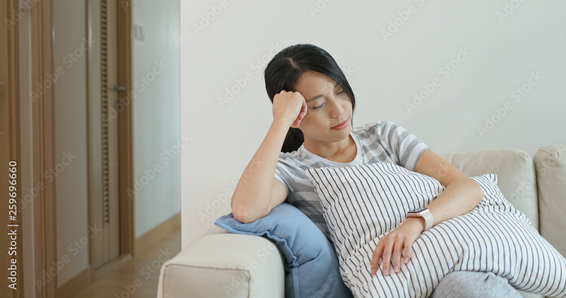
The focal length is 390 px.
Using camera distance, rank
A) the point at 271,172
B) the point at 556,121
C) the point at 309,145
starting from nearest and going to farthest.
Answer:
the point at 271,172, the point at 309,145, the point at 556,121

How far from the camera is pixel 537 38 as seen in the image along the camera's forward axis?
165cm

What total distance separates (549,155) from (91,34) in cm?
253

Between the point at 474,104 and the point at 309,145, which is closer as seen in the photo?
the point at 309,145

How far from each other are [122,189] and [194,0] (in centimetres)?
169

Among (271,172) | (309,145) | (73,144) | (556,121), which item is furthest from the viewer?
(73,144)

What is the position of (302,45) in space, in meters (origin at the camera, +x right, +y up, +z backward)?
(0.07, 0.35, -1.32)

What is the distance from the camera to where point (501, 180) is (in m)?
1.33

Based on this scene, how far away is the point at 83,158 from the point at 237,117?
3.75 feet

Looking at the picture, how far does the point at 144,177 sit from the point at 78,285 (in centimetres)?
113

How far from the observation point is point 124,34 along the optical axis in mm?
2863

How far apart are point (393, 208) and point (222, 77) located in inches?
41.8

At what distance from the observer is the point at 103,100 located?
8.68ft

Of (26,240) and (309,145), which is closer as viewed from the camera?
(309,145)

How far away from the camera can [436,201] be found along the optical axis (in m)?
1.04

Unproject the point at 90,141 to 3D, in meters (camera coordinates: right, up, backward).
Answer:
(-1.17, 0.05, -2.40)

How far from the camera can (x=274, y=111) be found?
51.1 inches

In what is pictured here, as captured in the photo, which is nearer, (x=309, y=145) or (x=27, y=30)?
(x=309, y=145)

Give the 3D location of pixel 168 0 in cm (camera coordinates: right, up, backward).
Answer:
(-103, 134, -357)

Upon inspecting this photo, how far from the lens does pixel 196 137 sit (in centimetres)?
182

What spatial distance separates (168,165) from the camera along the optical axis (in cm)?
361

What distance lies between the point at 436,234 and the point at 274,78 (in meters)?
0.73

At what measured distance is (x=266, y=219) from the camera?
3.42 ft
